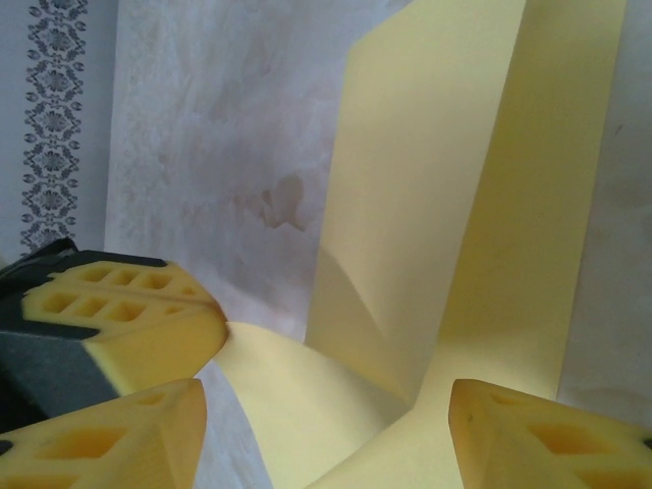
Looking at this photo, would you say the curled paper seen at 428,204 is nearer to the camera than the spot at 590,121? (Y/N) N
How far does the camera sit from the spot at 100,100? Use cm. roughly 63.0 centimetres
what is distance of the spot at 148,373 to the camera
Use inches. roughly 4.9 inches
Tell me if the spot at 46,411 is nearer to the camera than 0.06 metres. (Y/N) N
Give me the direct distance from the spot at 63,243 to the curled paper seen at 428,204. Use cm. roughly 16.6 centimetres
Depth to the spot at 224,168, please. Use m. roughly 0.260 metres
